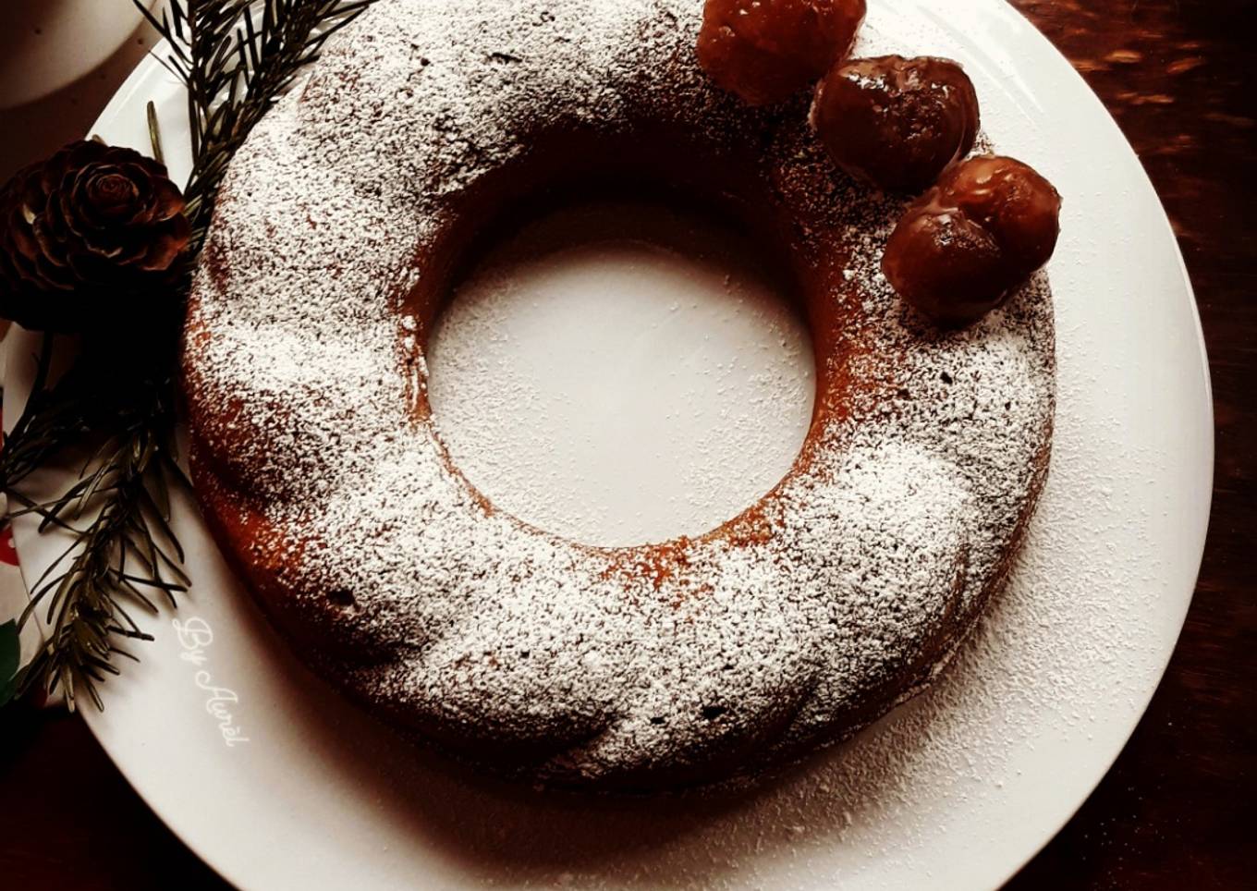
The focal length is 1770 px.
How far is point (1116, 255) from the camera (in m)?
0.46
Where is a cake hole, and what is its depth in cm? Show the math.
Pixel: (624, 373)
Opposite edges: (432, 373), (812, 370)
Span in pixels = sqrt((812 - 432)^2 + (373 - 370)^2) = 380 px
Actual span: about 9.8 cm
Distance from the camera = focal length * actual span / span in pixels = 1770 * 9.8 / 380 = 45.6 cm
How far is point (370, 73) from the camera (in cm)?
43.6
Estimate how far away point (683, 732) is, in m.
0.40
